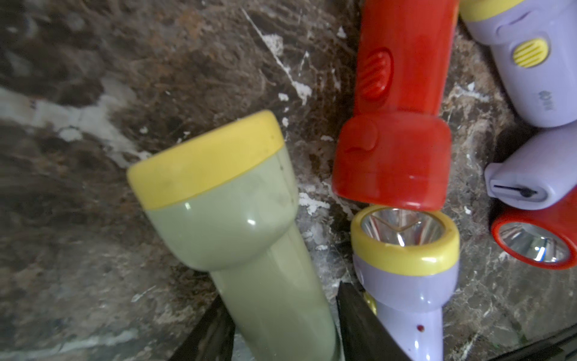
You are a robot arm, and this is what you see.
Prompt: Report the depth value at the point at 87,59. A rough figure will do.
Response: 0.07 m

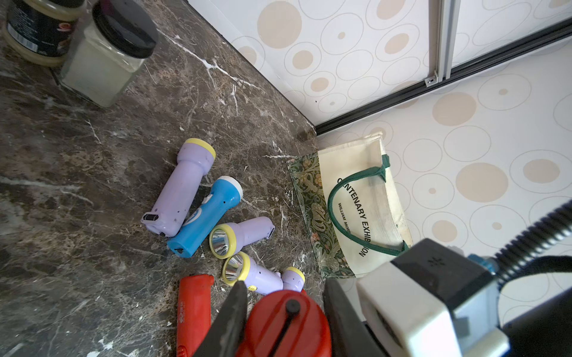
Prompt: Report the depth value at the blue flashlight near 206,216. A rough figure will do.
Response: 0.26 m

